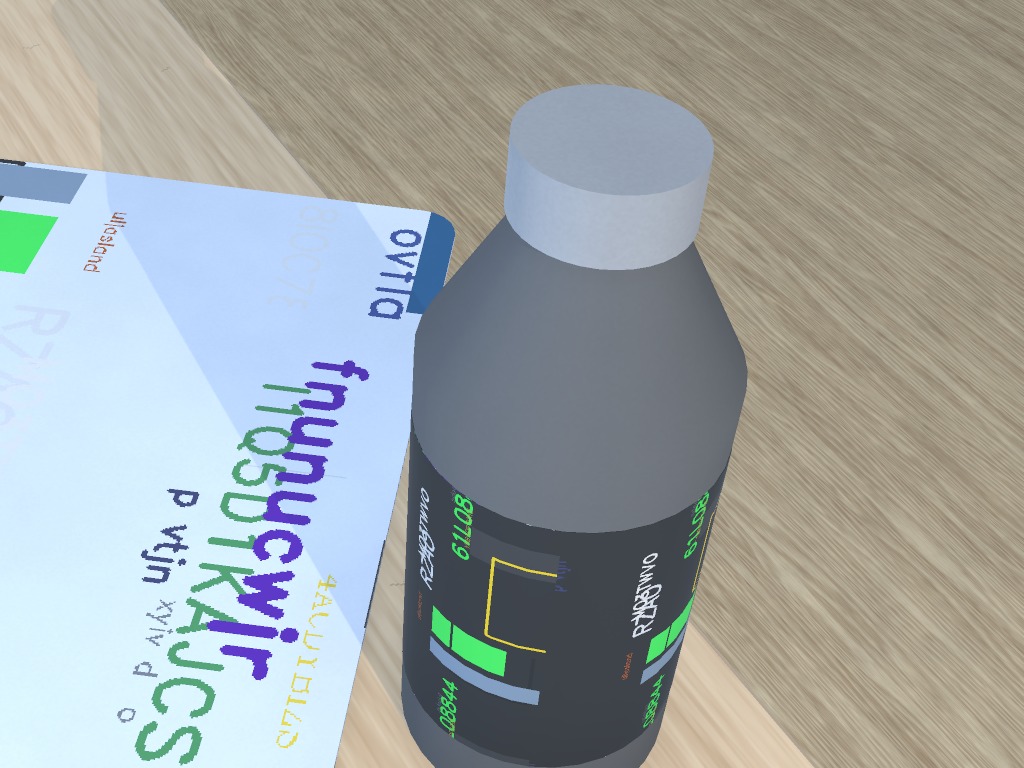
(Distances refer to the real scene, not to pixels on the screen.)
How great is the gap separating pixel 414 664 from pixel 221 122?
24.0 cm

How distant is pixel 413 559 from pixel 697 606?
4.069 feet

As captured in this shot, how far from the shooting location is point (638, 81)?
2.259 m

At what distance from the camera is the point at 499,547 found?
0.744ft

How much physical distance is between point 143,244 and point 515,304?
0.714 feet

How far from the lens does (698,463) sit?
0.721ft

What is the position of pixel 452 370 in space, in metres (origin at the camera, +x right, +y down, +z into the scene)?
(-0.009, -0.002, 0.218)

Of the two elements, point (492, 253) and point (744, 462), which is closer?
point (492, 253)

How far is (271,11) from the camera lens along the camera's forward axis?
92.13 inches

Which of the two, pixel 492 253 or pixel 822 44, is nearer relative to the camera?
pixel 492 253

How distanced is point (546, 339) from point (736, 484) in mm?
1416

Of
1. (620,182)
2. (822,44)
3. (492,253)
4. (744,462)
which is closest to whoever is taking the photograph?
(620,182)

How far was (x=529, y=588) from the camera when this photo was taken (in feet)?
0.757

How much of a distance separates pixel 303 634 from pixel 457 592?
0.236 ft

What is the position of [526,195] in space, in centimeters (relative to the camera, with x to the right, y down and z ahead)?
(0.2, -2.7, 20.0)

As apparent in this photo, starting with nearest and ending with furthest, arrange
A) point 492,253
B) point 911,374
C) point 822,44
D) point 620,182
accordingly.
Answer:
point 620,182, point 492,253, point 911,374, point 822,44

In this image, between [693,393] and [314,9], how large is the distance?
226.3 centimetres

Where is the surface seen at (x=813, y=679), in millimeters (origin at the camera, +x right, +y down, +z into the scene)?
(303, 297, 1399)

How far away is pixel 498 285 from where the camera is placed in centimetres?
21.2

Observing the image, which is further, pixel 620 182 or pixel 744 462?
pixel 744 462

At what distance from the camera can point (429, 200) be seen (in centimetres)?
196.7

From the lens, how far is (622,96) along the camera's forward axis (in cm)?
21.3

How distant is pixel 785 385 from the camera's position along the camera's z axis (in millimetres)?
1730
